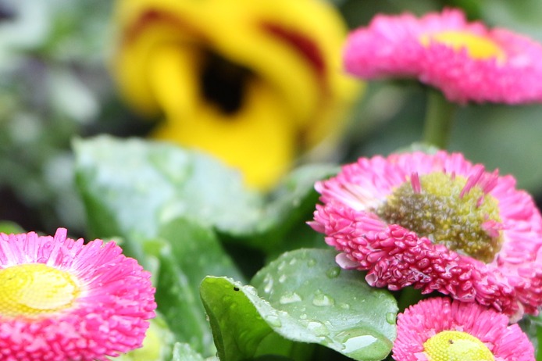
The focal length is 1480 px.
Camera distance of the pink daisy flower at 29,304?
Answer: Approx. 22.4 centimeters.
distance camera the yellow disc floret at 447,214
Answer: Approx. 25.7 centimeters.
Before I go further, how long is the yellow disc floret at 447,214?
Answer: Approx. 2.1 centimeters.
